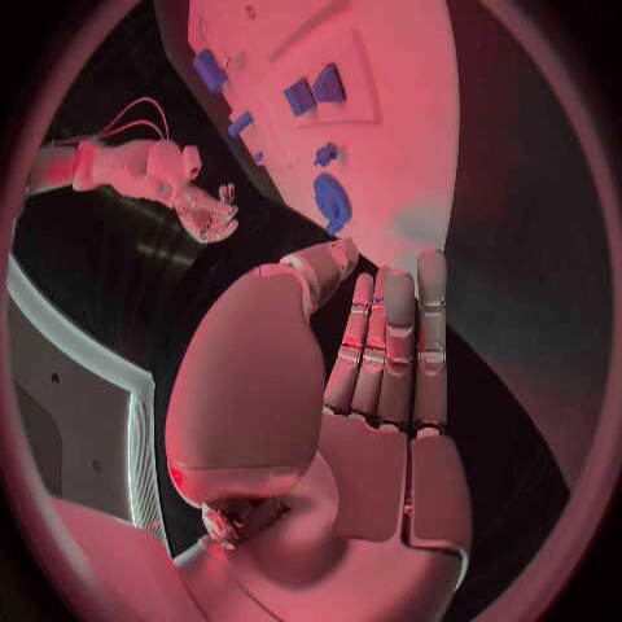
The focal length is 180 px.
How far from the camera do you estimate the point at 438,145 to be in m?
0.067

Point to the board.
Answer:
[402,118]

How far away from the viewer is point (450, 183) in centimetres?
7.7
